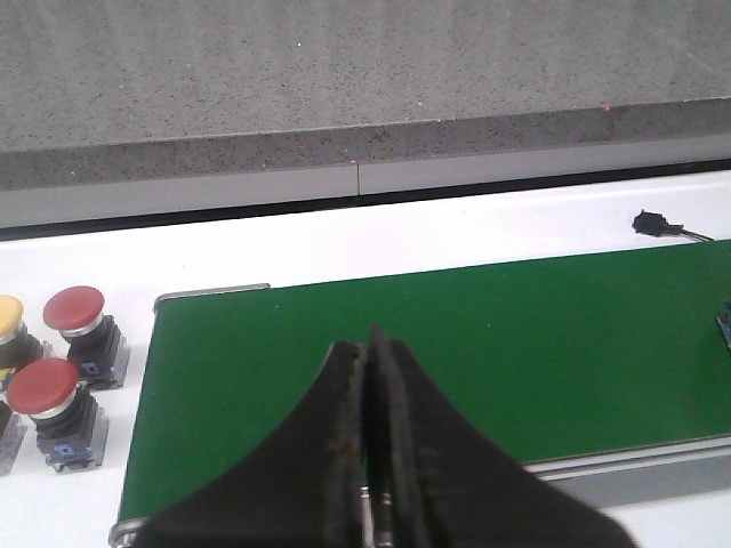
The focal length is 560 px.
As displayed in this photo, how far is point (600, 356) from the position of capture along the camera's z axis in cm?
35.2

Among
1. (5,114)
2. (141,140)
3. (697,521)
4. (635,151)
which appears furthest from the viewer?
(635,151)

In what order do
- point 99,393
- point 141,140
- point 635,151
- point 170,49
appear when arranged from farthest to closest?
point 170,49
point 635,151
point 141,140
point 99,393

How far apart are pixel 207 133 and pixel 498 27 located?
0.376m

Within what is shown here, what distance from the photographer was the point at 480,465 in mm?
68

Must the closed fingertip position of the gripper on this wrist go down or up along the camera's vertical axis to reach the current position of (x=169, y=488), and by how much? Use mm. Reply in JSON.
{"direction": "down", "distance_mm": 90}

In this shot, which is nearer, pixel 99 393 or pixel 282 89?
pixel 99 393

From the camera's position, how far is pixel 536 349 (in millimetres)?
356

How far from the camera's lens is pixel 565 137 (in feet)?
1.793

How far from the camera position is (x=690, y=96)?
54.0cm

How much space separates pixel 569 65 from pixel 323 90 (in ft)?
0.848

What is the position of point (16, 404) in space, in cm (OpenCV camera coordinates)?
(-20.0, 8.8, 32.5)

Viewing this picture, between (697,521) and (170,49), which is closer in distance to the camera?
(697,521)

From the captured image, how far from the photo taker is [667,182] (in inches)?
23.55

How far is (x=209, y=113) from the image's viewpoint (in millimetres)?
524

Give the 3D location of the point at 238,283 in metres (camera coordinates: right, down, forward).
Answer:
(-0.113, 0.029, 0.496)

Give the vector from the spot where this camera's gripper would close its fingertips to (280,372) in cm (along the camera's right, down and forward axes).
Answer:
(-5.2, 4.2, 23.0)

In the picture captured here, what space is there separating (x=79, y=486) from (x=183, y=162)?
0.274 metres

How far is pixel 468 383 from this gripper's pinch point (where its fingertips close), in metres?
0.236

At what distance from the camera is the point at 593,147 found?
57.5 centimetres

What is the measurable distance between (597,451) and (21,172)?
49.9cm

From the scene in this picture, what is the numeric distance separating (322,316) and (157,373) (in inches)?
4.26

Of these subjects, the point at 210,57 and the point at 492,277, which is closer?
the point at 492,277

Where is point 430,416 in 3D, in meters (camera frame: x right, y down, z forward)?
(0.009, 0.024, 0.081)

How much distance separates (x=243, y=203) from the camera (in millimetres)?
564

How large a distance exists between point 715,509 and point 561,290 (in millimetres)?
160

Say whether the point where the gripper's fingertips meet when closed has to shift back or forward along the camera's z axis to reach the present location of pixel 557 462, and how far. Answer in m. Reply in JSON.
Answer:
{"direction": "forward", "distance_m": 0.188}
